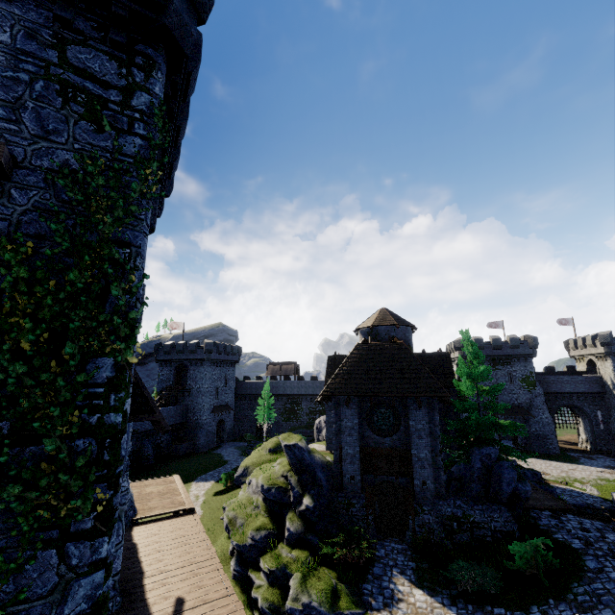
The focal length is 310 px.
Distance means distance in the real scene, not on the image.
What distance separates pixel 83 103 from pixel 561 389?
64147mm

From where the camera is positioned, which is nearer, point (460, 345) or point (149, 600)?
point (149, 600)

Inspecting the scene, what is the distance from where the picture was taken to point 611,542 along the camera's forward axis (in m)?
13.1

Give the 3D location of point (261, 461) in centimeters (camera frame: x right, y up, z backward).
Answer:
(-359, -1212, -2416)

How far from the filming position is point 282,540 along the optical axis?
16031 millimetres

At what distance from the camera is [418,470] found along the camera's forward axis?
16453mm

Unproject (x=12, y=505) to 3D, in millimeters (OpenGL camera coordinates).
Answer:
(-4598, -3098, -4801)

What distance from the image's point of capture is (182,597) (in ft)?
26.3

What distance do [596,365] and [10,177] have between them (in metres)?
71.1

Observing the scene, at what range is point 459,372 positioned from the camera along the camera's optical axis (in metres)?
19.8

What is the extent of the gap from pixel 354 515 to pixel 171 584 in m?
10.8

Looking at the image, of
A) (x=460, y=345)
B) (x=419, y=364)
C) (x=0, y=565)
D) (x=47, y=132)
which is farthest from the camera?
(x=460, y=345)

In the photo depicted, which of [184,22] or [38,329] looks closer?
[38,329]

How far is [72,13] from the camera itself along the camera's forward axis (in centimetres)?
675

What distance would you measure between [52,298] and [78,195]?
7.05 feet

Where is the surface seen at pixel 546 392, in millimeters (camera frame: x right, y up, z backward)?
(38221, -13612, -49219)

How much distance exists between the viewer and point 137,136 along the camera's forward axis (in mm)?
7055

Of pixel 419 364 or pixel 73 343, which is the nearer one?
pixel 73 343

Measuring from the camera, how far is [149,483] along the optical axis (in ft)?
52.9

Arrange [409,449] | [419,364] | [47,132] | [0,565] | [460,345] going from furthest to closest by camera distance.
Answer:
[460,345] → [419,364] → [409,449] → [47,132] → [0,565]

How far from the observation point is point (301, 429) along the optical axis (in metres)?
53.5

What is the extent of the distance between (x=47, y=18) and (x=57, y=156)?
322 centimetres

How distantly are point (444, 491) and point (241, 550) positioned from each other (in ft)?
36.4
